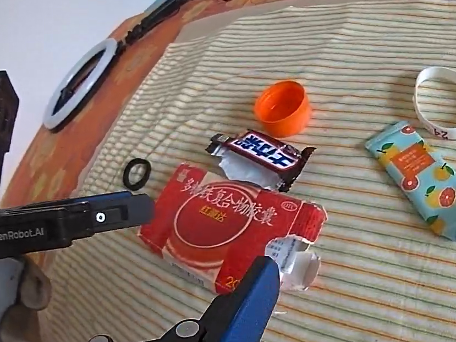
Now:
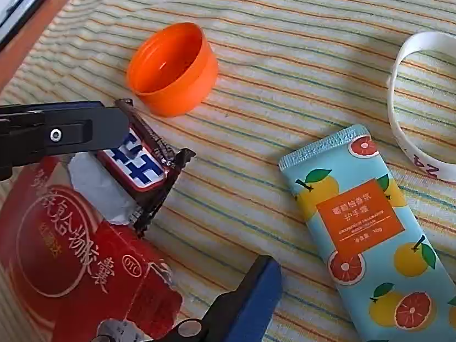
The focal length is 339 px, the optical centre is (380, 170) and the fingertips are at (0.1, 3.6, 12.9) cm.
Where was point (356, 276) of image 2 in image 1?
[416, 186]
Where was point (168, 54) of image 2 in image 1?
[276, 100]
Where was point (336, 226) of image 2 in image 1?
[402, 166]
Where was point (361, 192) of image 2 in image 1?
[411, 149]
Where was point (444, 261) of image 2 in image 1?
out of view
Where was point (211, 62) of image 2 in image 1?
[308, 103]
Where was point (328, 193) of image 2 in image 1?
[394, 153]
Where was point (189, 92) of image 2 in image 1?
[300, 119]
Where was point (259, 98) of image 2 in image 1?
[342, 118]
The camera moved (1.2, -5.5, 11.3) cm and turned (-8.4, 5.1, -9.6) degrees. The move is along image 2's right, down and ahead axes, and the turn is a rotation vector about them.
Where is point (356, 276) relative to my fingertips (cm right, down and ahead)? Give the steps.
In image 1: (416, 186)
Lens distortion: small
Without the rotation = (416, 186) rotated by (8.4, -5.1, 9.6) degrees = (387, 140)
Parallax in y = 140 - 276 = -136 px
Pixels from centre = 140 - 170 = -30 px
Depth = (focal length * move down - pixels from centre * move ahead) / parallax = (339 * (-5.5) - (-30) * 11.3) / (-136) = (-1864.5 - (-339)) / (-136) = -1525.5 / (-136) = 11.2 cm
Right of the camera = (x - centre x) * depth / focal length = (356 - 380) * 11.2 / 339 = -0.8 cm
Down from the camera = (y - centre y) * depth / focal length = (276 - 170) * 11.2 / 339 = 3.5 cm
From the fingertips = (right, down, depth) - fingertips = (-0.8, 3.5, 11.2) - (0.1, 3.6, 12.9) = (-0.9, -0.1, -1.7) cm
Between the fingers? yes
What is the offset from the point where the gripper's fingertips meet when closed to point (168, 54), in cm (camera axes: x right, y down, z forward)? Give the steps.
In image 1: (276, 100)
Lens distortion: too large to triangulate
Estimated depth: about 14.4 cm
Right of the camera: about -11.0 cm
Down from the camera: about -6.0 cm
From the fingertips = (right, down, depth) - fingertips = (-11.0, -6.0, 14.4) - (0.1, 3.6, 12.9) = (-11.1, -9.6, 1.5) cm
Between the fingers? no
